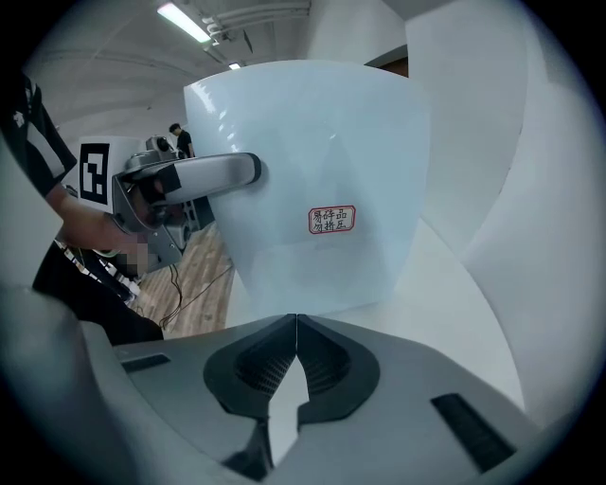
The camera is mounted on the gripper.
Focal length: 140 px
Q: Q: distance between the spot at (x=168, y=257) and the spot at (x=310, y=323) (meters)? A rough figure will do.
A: Just about 0.15 m.
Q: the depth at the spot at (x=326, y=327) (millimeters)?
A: It's 83 mm away.
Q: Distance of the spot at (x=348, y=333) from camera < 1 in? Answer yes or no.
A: no
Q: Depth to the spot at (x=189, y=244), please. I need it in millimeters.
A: It's about 1694 mm away.
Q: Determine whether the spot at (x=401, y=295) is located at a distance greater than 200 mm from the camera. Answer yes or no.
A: yes
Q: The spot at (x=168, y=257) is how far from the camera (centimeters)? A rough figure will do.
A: The spot at (x=168, y=257) sits about 12 cm away.
